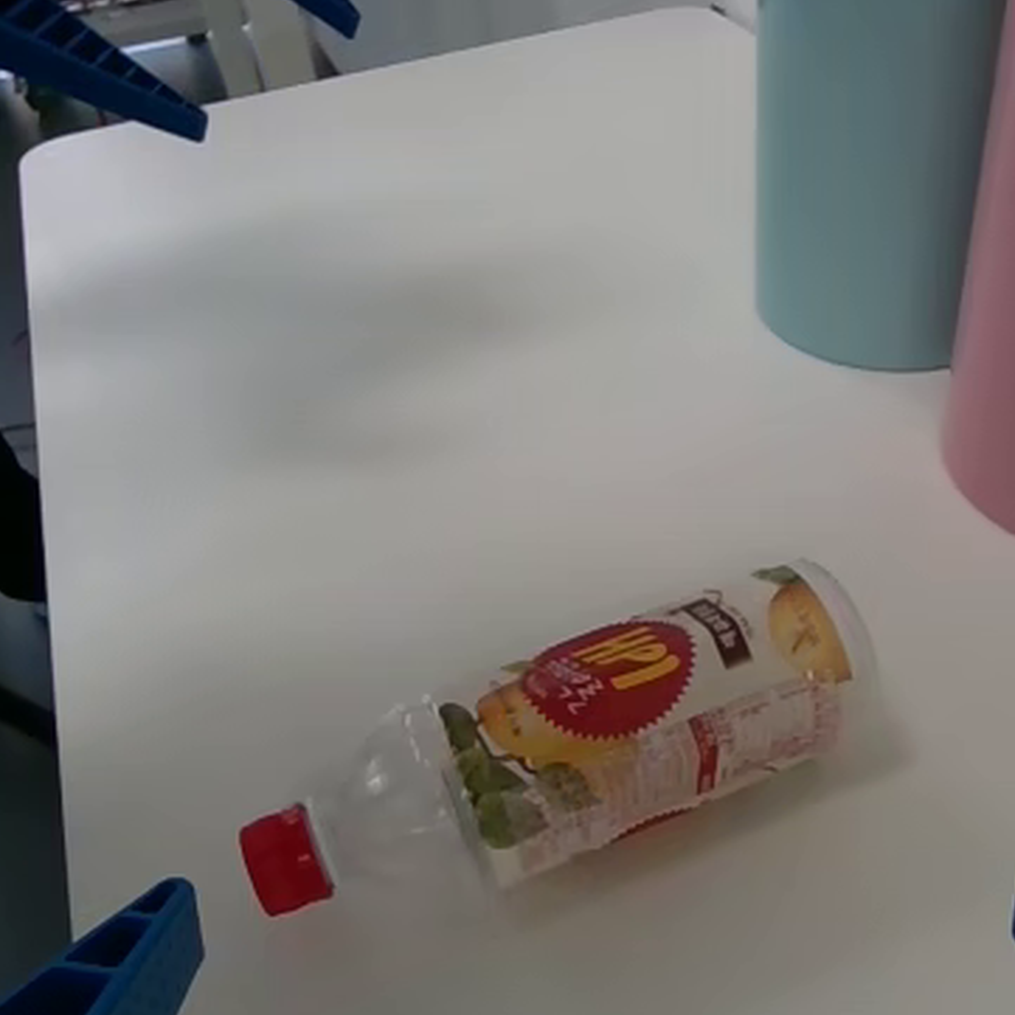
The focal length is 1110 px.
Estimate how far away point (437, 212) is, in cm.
71.6
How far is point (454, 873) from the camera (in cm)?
34.3
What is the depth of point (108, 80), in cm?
39.5
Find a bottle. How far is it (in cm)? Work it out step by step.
Pixel: (577, 743)
Edges: (250, 879), (865, 629)
Span in the image = sqrt((865 - 250)**2 + (879 - 629)**2) = 664 px
Physical span ~ 20.9 cm
Depth = focal length * physical span / span in the image = 1110 * 20.9 / 664 = 34.9 cm
